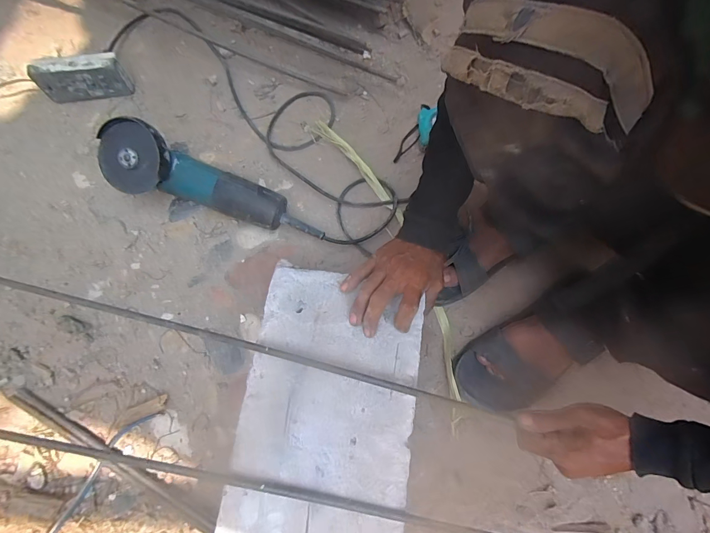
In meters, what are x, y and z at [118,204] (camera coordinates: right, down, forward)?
(-0.390, -0.102, 0.565)

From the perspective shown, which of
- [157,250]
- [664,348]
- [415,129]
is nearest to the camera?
[664,348]

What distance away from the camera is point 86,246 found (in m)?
0.542

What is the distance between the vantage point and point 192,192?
0.505 meters

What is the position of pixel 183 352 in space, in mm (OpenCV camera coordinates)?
(-253, 126, 504)

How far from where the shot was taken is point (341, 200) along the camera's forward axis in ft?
1.870

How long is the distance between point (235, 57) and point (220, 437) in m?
0.636

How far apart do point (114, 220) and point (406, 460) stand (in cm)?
56.4

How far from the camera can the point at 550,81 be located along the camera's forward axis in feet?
0.557

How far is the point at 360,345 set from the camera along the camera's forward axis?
415 mm

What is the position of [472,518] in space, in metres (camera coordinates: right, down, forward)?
(0.157, 0.337, 0.457)

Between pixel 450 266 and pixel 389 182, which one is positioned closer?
pixel 450 266

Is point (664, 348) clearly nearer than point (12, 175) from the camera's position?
Yes

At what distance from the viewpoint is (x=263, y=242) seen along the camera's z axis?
0.555 m

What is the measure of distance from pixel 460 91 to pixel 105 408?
0.583m

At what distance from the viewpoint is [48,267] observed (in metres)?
0.532

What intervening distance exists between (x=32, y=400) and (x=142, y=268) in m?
0.227

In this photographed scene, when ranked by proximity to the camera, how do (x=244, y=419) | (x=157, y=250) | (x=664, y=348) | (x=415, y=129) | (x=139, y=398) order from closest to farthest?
(x=664, y=348)
(x=244, y=419)
(x=139, y=398)
(x=157, y=250)
(x=415, y=129)

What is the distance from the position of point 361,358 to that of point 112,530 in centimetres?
38.1

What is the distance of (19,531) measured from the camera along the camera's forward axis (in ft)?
1.364

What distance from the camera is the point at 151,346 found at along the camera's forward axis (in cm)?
51.0

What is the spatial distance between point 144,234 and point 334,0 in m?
0.534
